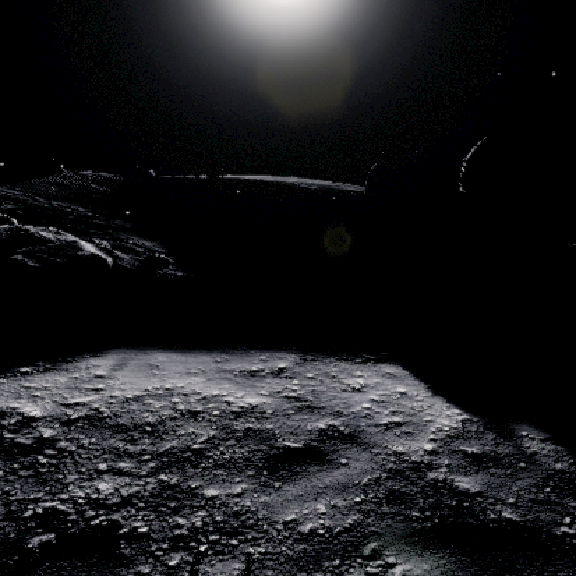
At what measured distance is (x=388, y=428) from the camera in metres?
3.36

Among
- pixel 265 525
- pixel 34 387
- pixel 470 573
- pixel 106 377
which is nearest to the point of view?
pixel 470 573

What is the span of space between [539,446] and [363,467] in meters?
1.46

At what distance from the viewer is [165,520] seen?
2.50 m

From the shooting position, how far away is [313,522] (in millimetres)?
2478

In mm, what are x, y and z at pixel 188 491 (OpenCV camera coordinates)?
(-575, 1250, 2712)

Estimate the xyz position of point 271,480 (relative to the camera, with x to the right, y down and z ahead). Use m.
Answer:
(-0.09, 1.25, 2.80)

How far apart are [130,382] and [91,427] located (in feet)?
2.40

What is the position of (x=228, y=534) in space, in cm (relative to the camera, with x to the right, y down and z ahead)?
(-31, 136, 240)

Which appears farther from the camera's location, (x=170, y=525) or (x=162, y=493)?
(x=162, y=493)

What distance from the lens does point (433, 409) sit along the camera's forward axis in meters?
3.71

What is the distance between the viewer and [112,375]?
4.15 meters

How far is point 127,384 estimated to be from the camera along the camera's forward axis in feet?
13.1

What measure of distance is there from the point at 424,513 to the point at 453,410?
1.36 meters

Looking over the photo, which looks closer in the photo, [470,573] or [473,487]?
[470,573]

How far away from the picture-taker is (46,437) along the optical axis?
320 cm

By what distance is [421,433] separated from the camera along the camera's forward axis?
10.9 feet

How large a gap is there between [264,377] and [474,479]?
6.93 feet

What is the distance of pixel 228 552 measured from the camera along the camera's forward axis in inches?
90.2

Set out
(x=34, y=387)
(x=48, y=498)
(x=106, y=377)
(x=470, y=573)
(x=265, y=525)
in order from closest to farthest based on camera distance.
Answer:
(x=470, y=573) < (x=265, y=525) < (x=48, y=498) < (x=34, y=387) < (x=106, y=377)

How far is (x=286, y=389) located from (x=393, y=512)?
5.40ft

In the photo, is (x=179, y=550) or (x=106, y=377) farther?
(x=106, y=377)

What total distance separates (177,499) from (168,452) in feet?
1.50
